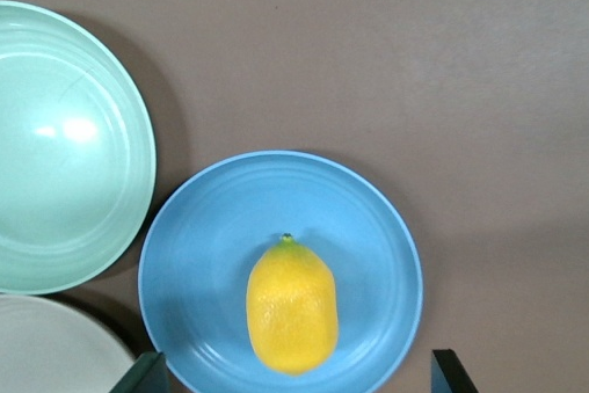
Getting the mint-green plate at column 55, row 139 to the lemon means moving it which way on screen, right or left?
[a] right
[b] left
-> [a] right
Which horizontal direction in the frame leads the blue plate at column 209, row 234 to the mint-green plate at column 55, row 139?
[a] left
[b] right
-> [a] left
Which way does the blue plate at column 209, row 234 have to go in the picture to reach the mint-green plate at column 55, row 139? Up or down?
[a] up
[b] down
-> [a] up
